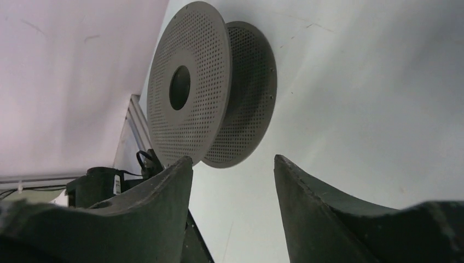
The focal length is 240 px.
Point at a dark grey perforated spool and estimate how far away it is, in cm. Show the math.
Position in the image: (253, 90)
Edges: (233, 165), (257, 29)
Span in the image = √((257 - 233)² + (165 - 29)²) = 138 px
Real span ≈ 16.7 cm
Depth = focal length × real span / span in the image = 240 × 16.7 / 138 = 29.0 cm
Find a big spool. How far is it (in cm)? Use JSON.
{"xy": [213, 79], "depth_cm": 22.9}
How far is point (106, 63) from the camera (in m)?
0.555
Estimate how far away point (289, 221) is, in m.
0.110
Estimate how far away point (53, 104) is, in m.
0.552
